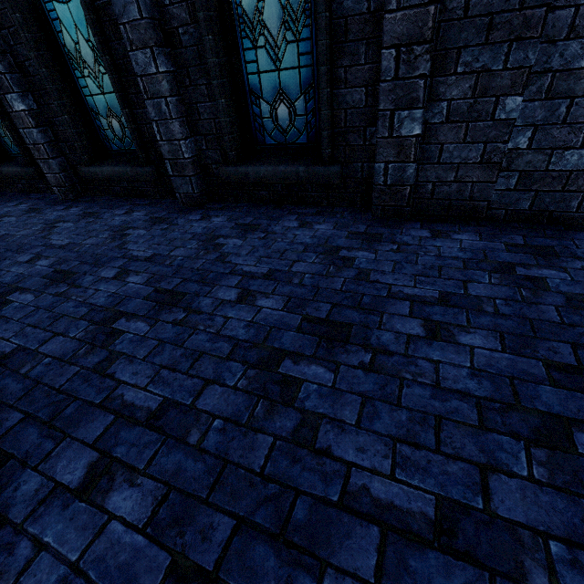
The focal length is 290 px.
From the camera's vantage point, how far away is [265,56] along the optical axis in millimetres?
3459

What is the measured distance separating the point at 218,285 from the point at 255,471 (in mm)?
1689

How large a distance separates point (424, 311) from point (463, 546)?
1368 millimetres

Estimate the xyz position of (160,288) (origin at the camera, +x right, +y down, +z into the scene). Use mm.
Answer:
(-1248, -30, 2764)

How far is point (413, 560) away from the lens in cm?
109

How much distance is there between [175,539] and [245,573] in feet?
1.08

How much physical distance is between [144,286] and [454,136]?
337 centimetres

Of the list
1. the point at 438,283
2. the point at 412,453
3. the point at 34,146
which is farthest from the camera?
the point at 34,146

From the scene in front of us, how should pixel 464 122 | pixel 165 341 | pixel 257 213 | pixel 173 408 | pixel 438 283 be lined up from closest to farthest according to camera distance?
pixel 173 408
pixel 165 341
pixel 438 283
pixel 464 122
pixel 257 213

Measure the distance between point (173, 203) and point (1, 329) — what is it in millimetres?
2983

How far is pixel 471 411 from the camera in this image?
152cm

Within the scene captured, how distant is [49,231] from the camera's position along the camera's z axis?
4.33 m

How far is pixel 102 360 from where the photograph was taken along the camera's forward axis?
2.08 meters

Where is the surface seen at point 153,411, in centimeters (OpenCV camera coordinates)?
(-81, 70, 171)

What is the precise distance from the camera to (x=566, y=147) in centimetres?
262

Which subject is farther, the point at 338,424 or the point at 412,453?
the point at 338,424

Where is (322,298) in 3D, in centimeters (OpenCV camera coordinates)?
(25, 6, 239)

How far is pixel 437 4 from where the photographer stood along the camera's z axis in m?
2.37

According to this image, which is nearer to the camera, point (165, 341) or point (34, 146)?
point (165, 341)

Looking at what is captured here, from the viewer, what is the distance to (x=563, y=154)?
2.66 m

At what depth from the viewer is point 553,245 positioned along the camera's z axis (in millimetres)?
2678

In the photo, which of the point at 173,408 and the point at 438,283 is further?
the point at 438,283

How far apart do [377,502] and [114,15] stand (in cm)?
553
